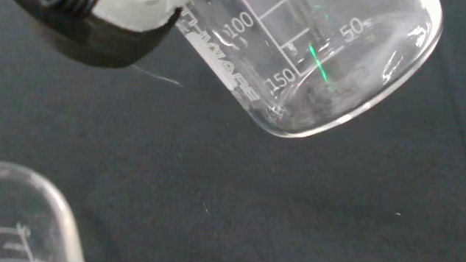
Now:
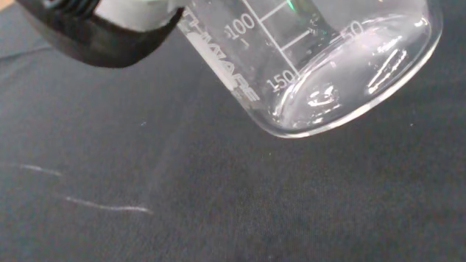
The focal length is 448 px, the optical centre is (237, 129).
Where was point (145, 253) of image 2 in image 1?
[179, 102]
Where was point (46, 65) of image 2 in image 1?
out of view
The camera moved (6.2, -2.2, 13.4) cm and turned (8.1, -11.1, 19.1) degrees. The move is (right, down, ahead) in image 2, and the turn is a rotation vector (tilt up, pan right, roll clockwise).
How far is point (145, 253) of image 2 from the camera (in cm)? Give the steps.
Match in image 1: (179, 102)
Lens distortion: small
Corrected for the turn = (179, 102) rotated by (-8.1, 11.1, -19.1) degrees = (270, 170)
Shift in x = 270 - 145 = 125 px
Pixels from centre = 270 - 237 = 33 px
Depth = (focal length * move right - pixels from centre * move ahead) / shift = (448 * 6.2 - 33 * 13.4) / 125 = (2777.6 - 442.2) / 125 = 2335.4 / 125 = 18.7 cm
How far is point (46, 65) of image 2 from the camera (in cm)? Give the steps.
Match in image 1: out of view, so can't triangulate
Depth by eye: about 45.1 cm
